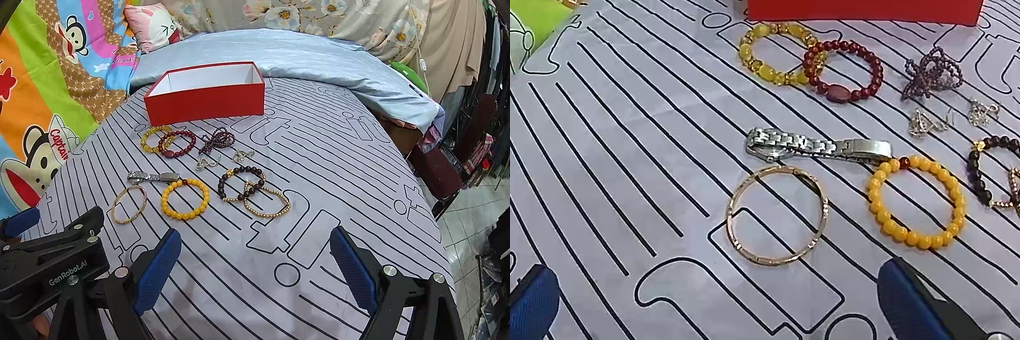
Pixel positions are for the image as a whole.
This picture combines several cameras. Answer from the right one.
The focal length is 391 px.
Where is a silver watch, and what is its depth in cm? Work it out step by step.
Pixel: (816, 145)
Opposite edges: (745, 143), (891, 151)
Apparent size = √((891 - 745)² + (151 - 143)²) = 146 px
Physical size ≈ 9.1 cm
Distance from the camera = focal length · physical size / apparent size = 391 · 9.1 / 146 = 24.4 cm
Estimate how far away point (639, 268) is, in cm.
19.9
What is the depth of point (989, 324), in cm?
15.0
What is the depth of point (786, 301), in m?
0.180
